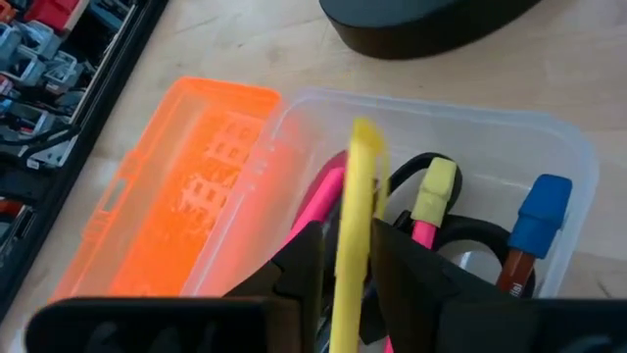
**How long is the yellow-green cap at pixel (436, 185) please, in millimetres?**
26 millimetres end to end.

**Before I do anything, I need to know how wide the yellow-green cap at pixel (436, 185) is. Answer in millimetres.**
Around 11 millimetres, I'd say.

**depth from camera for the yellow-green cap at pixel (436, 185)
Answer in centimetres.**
Roughly 11.7 centimetres from the viewpoint.

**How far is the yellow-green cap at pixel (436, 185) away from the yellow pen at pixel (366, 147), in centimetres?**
Looks like 2.9 centimetres.

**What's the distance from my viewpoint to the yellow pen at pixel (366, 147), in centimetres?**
I'd estimate 12.0 centimetres.

